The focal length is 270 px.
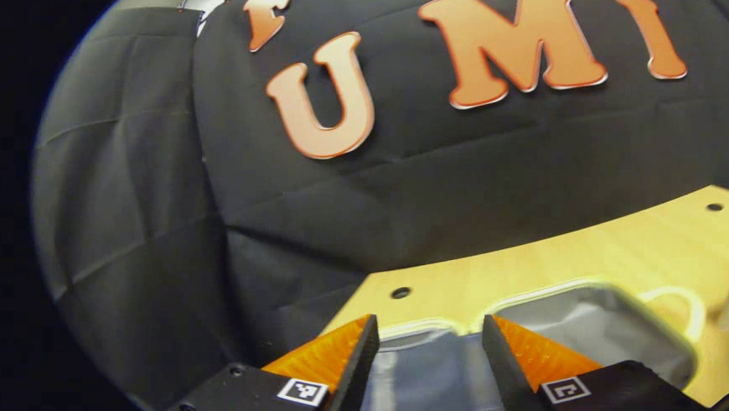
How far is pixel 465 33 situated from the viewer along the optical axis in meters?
0.44

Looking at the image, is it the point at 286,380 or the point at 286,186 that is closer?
the point at 286,380

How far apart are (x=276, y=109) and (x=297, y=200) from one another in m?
0.30

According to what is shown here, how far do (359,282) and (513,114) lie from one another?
67.1cm

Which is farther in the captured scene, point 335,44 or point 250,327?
point 250,327

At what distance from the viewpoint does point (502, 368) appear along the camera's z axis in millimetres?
88

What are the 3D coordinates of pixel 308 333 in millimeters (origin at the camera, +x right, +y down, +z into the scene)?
(-198, 446, 737)

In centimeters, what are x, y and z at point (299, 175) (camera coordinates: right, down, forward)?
(-18.5, -9.2, 72.9)

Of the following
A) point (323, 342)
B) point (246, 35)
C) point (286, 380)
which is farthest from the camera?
point (246, 35)

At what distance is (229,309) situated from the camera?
0.69 meters

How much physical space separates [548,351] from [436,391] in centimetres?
22.4

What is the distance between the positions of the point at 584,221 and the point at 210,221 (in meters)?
1.08

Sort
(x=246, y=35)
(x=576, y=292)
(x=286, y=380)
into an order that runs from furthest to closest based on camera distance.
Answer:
(x=246, y=35) → (x=576, y=292) → (x=286, y=380)

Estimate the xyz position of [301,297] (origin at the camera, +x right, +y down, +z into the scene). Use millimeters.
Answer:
(-214, 323, 786)

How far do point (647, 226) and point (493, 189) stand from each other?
1.367ft

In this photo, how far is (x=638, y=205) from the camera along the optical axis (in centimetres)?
40.9

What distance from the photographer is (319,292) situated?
2.594 feet

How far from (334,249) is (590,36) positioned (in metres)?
0.94

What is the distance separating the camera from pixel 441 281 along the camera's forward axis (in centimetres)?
58.7

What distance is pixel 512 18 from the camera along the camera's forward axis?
0.38 m

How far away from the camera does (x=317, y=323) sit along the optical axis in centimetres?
75.2

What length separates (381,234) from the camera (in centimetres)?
70.6

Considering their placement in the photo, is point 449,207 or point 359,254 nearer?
point 449,207
